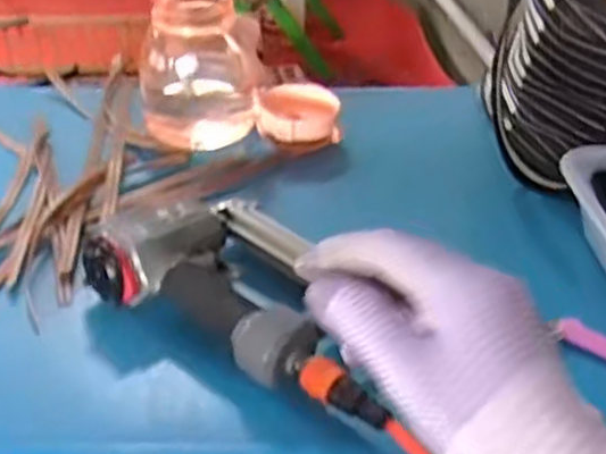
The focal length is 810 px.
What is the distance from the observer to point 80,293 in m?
0.632

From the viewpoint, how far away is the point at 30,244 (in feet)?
2.220

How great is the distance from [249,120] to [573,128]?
324 millimetres

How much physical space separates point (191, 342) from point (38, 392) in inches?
4.39

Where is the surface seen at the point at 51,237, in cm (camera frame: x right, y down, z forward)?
(-21.3, 0.9, 68.4)

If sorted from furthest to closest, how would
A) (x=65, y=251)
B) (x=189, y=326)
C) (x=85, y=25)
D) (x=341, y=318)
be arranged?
(x=85, y=25) → (x=65, y=251) → (x=189, y=326) → (x=341, y=318)

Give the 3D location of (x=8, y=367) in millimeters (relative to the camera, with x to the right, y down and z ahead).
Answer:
(-211, 101, 579)

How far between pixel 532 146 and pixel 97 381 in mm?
471

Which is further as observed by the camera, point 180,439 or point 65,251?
point 65,251

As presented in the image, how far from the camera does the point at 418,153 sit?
2.622ft

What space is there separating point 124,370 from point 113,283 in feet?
0.217

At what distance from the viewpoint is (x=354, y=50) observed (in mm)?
2159

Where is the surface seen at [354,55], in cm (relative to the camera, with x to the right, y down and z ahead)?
(13.6, -46.0, 215.0)

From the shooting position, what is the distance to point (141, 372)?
0.577 metres

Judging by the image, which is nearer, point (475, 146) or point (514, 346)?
point (514, 346)

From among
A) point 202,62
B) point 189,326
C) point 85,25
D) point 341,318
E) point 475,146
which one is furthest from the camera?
point 85,25

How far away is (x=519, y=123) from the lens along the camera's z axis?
31.52 inches

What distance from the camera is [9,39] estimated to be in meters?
1.716

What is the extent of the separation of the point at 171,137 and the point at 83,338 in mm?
309

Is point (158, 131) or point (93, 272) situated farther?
point (158, 131)

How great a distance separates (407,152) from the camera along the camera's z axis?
806mm

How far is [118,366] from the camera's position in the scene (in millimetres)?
583

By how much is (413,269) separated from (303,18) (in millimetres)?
1954
